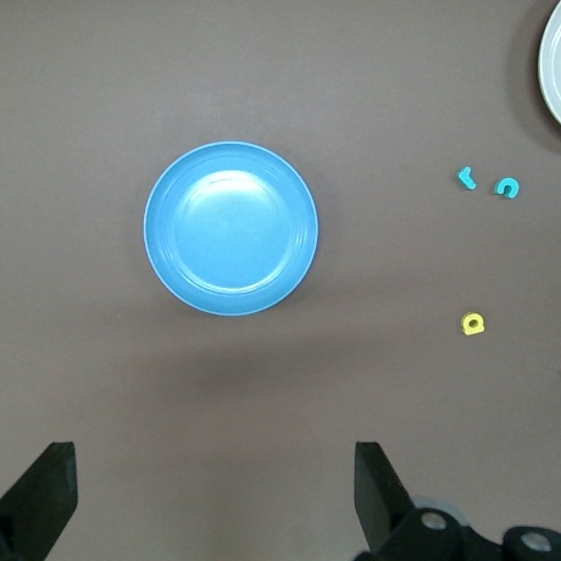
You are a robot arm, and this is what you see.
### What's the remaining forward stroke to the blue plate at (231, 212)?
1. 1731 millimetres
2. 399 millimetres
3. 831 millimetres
2

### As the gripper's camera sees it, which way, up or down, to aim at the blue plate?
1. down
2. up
2

